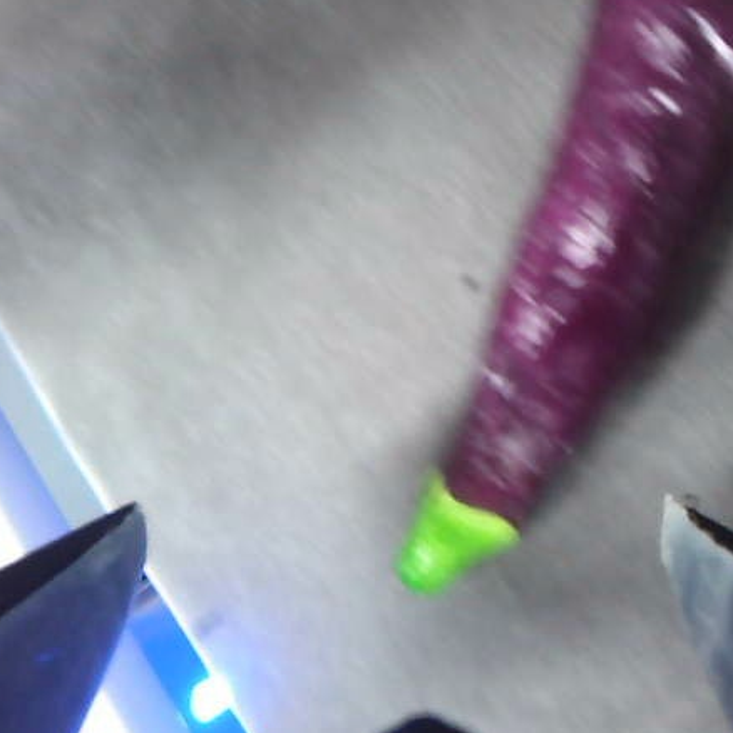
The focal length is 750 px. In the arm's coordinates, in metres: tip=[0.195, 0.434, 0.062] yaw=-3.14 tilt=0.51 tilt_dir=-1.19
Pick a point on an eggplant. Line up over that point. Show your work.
Eggplant: at (686, 52)
Where the gripper would land: (442, 510)
Offset right in the picture ≈ 0.048 m
Offset up in the picture ≈ 0.085 m
Picture right, in the arm's axes = (cos(yaw), sin(yaw)) = (cos(-3.14), sin(-3.14)) = (-1.000, -0.002)
Picture up, in the arm's axes = (-sin(yaw), cos(yaw)) = (0.002, -1.000)
Move = offset right × picture right + offset up × picture up = 0.048 × (-1.000, -0.002) + 0.085 × (0.002, -1.000) = (-0.048, -0.085) m
New position = tip + move = (0.195, 0.434) + (-0.048, -0.085) = (0.147, 0.349) m
Length of the move = √((-0.048)² + (-0.085)²) = 0.098 m
Already lined up (within 0.02 m)? 0.098 ≥ 0.02, so no
